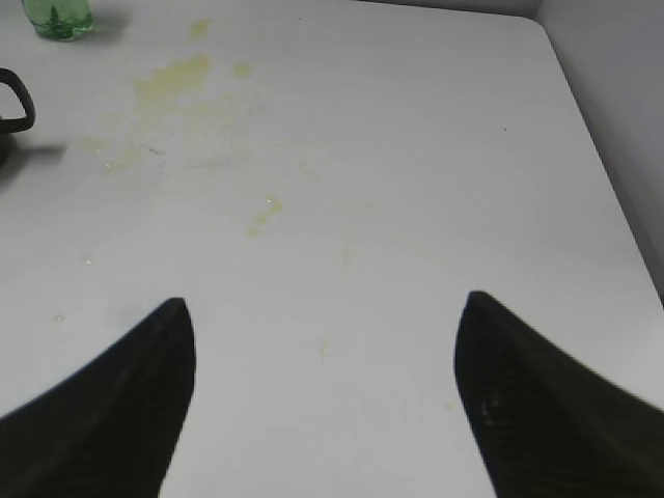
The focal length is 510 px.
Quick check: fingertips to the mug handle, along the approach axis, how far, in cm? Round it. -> 30 cm
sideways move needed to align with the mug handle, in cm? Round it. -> Left: 23 cm
